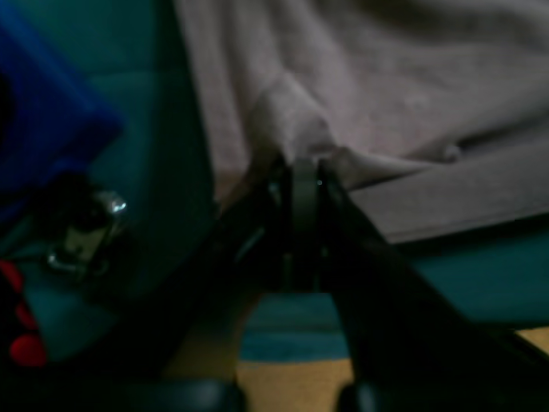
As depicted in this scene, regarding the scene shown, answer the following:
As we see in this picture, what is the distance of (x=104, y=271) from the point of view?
0.216 m

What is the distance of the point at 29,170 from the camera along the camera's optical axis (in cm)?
19.1

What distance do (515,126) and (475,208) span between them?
50 millimetres

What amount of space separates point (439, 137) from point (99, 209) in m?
0.201

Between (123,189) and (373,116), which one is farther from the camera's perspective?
(123,189)

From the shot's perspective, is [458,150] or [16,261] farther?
[16,261]

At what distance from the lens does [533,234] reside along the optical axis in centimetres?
15.9

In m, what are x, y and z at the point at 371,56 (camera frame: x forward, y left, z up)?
(0.178, -0.057, 0.087)

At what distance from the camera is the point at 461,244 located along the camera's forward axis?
16.7cm

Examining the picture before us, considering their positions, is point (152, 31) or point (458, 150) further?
point (152, 31)

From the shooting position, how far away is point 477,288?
0.165 m

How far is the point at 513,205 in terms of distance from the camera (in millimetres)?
149

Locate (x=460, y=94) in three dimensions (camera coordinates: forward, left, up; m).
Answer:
(0.164, -0.104, 0.062)

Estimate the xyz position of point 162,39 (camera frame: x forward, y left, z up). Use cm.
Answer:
(21.4, 7.4, 11.1)

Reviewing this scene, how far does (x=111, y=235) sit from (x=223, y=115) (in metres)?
0.103

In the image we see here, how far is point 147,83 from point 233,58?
0.218 ft

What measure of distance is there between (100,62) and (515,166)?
0.265 m

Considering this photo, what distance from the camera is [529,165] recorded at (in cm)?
14.8

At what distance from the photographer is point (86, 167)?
21.5 cm

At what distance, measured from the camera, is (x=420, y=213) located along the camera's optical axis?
0.156m

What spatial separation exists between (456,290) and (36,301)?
0.867 ft
